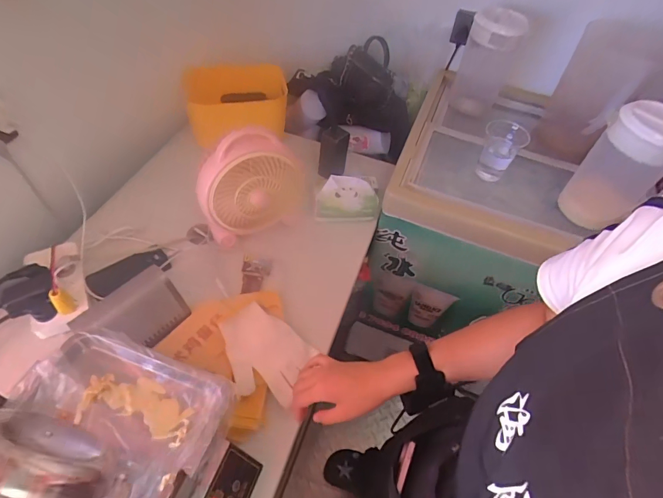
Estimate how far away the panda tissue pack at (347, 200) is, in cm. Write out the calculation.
Edges: (315, 197), (378, 198)
Real size ≈ 14.6 cm
Size in the image = √((378 - 315)² + (198 - 197)²) = 63 px
Focal length ≈ 400 px
Depth = focal length × real size / size in the image = 400 × 14.6 / 63 = 92.7 cm
